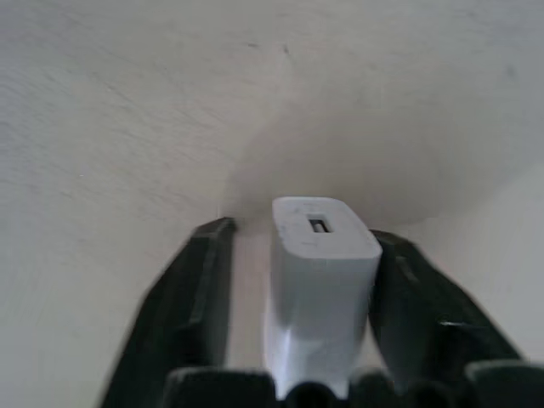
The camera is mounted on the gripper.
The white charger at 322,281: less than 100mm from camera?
yes
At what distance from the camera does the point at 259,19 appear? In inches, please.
Roughly 3.3in from the viewpoint.
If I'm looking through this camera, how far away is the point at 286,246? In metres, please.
Close to 0.079m.
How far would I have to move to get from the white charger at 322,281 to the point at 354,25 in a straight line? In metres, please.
Estimated: 0.066m.
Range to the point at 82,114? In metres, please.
The point at 82,114 sits about 0.091m away.
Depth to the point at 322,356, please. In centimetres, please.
The camera is 8.4cm from the point at 322,356.
